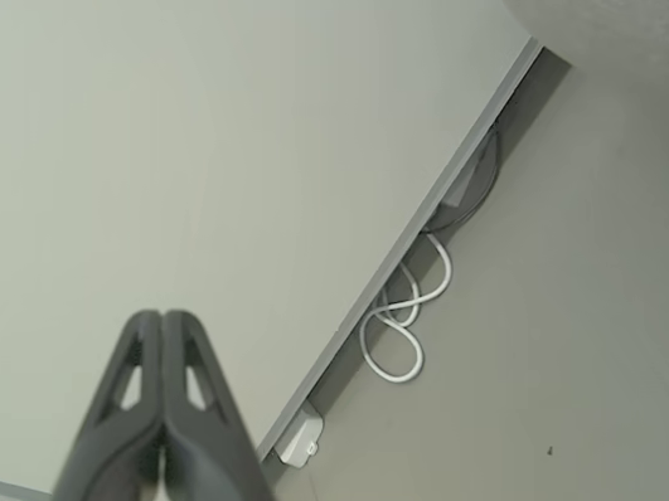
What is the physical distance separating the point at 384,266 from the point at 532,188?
19.1 centimetres

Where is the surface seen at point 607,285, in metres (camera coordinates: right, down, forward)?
(0.251, 0.035, 0.659)

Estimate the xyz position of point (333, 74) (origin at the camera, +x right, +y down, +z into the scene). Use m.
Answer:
(-0.005, -0.193, 0.711)

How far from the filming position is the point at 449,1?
713mm

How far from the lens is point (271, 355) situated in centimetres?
87.2

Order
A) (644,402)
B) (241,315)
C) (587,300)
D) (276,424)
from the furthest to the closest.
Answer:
(276,424), (241,315), (587,300), (644,402)

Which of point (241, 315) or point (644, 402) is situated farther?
point (241, 315)

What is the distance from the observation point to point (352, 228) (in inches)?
31.89

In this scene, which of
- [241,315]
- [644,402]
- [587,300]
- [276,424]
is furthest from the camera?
[276,424]

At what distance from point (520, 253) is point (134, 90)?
0.470 m

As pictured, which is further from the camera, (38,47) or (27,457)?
(27,457)

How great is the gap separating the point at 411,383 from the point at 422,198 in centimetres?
23.7

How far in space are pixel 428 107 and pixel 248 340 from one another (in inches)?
14.57

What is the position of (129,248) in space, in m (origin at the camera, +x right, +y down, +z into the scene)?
(-0.251, -0.005, 0.731)

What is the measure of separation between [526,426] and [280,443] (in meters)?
0.424

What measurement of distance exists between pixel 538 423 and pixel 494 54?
1.312ft

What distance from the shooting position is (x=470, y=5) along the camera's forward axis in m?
0.723

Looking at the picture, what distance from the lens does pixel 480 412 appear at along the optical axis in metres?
0.726

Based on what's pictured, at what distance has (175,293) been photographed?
0.773 metres

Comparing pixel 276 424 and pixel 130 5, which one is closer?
pixel 130 5

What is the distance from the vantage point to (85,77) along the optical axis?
2.050ft

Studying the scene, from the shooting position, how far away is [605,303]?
654 mm

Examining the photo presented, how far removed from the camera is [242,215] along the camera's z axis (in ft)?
2.480
